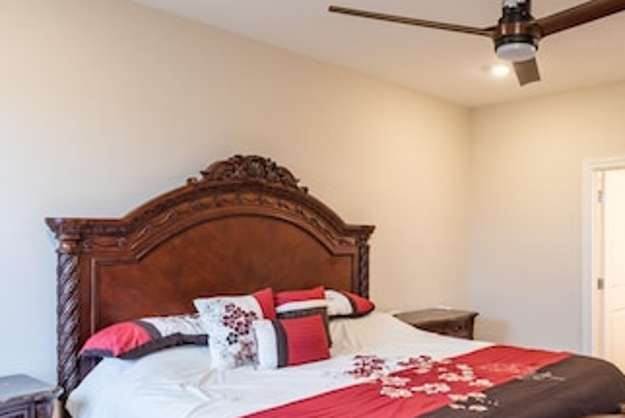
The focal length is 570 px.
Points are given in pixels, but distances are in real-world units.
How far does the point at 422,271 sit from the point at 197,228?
218cm

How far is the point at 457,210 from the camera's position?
5.18 metres

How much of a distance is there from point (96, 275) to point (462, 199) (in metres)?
3.31

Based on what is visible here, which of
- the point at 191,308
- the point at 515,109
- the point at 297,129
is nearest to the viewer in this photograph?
the point at 191,308

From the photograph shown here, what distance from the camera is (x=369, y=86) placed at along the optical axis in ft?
14.9

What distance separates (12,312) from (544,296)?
377cm

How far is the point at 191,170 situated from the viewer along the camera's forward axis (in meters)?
3.58

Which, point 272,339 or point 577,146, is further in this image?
point 577,146

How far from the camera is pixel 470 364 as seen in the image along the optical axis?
9.02 feet

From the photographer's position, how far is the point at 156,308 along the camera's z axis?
326 centimetres

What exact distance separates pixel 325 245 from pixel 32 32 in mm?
2002

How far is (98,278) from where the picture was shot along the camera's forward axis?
10.1ft

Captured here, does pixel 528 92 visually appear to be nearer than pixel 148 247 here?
No

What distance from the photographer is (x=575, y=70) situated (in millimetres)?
3988

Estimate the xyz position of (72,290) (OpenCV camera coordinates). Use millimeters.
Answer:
(-1123, 407, 3014)

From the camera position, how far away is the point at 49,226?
302 centimetres

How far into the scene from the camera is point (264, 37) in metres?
3.82

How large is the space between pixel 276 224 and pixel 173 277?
2.43 ft

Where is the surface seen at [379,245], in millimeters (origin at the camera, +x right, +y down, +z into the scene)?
(556, 302, 4546)

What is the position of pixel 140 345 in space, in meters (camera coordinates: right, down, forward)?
(-0.77, 0.64, 2.83)

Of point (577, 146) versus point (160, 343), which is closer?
point (160, 343)

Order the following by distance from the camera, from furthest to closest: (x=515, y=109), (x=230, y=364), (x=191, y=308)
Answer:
(x=515, y=109)
(x=191, y=308)
(x=230, y=364)

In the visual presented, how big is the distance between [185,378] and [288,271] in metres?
1.31
